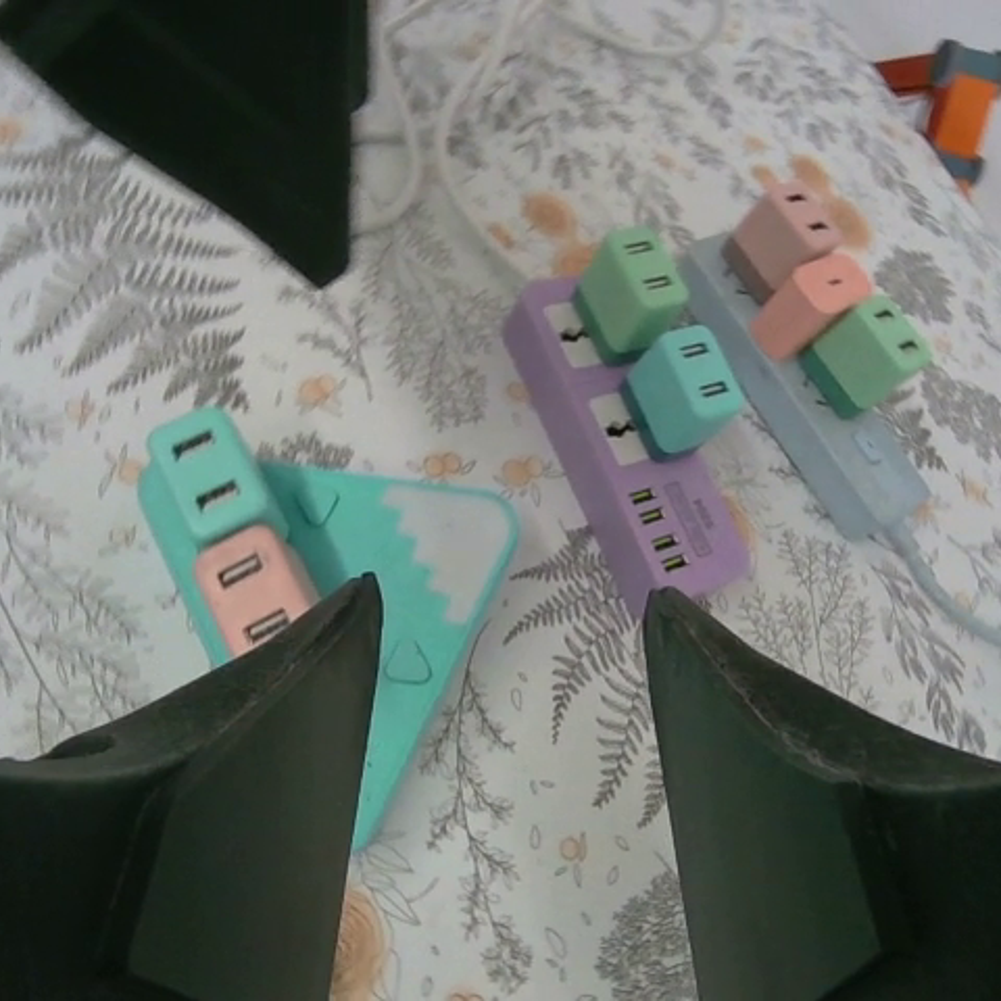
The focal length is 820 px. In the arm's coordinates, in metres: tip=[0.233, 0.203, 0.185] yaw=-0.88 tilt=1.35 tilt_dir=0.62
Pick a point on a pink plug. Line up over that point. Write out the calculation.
Pink plug: at (257, 584)
Going straight down, the gripper lands at: (362, 754)
Gap right in the image ≈ -0.045 m
Gap up in the image ≈ 0.032 m
Image right, in the arm's axes = (cos(yaw), sin(yaw)) = (cos(-0.88), sin(-0.88)) = (0.637, -0.771)
Image up, in the arm's axes = (-sin(yaw), cos(yaw)) = (0.771, 0.637)
Move = gap right × image right + gap up × image up = -0.045 × (0.637, -0.771) + 0.032 × (0.771, 0.637) = (-0.004, 0.055) m
Target = tip + move = (0.233, 0.203) + (-0.004, 0.055) = (0.229, 0.258) m
Distance to move = √((-0.004)² + 0.055²) = 0.055 m
Already lined up (within 0.02 m)? 0.055 ≥ 0.02, so no
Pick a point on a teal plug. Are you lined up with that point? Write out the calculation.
Teal plug: at (201, 470)
Going straight down, the gripper lands at: (362, 754)
Gap right in the image ≈ -0.067 m
Gap up in the image ≈ 0.065 m
Image right, in the arm's axes = (cos(yaw), sin(yaw)) = (cos(-0.88), sin(-0.88)) = (0.637, -0.771)
Image up, in the arm's axes = (-sin(yaw), cos(yaw)) = (0.771, 0.637)
Move = gap right × image right + gap up × image up = -0.067 × (0.637, -0.771) + 0.065 × (0.771, 0.637) = (0.007, 0.093) m
Target = tip + move = (0.233, 0.203) + (0.007, 0.093) = (0.240, 0.296) m
Distance to move = √(0.007² + 0.093²) = 0.093 m
Lined up (within 0.02 m)? 0.093 ≥ 0.02, so no
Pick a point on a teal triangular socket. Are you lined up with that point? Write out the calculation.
Teal triangular socket: at (434, 532)
Going straight down, the gripper lands at: (362, 754)
Gap right in the image ≈ 0.012 m
Gap up in the image ≈ 0.071 m
Image right, in the arm's axes = (cos(yaw), sin(yaw)) = (cos(-0.88), sin(-0.88)) = (0.637, -0.771)
Image up, in the arm's axes = (-sin(yaw), cos(yaw)) = (0.771, 0.637)
Move = gap right × image right + gap up × image up = 0.012 × (0.637, -0.771) + 0.071 × (0.771, 0.637) = (0.062, 0.036) m
Target = tip + move = (0.233, 0.203) + (0.062, 0.036) = (0.295, 0.239) m
Distance to move = √(0.062² + 0.036²) = 0.072 m
Lined up (within 0.02 m)? 0.072 ≥ 0.02, so no
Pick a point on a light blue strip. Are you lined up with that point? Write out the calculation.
Light blue strip: at (851, 449)
Going straight down, the gripper lands at: (362, 754)
Gap right in the image ≈ 0.219 m
Gap up in the image ≈ 0.152 m
Image right, in the arm's axes = (cos(yaw), sin(yaw)) = (cos(-0.88), sin(-0.88)) = (0.637, -0.771)
Image up, in the arm's axes = (-sin(yaw), cos(yaw)) = (0.771, 0.637)
Move = gap right × image right + gap up × image up = 0.219 × (0.637, -0.771) + 0.152 × (0.771, 0.637) = (0.257, -0.072) m
Target = tip + move = (0.233, 0.203) + (0.257, -0.072) = (0.490, 0.131) m
Distance to move = √(0.257² + (-0.072)²) = 0.267 m
Lined up (within 0.02 m)? 0.267 ≥ 0.02, so no
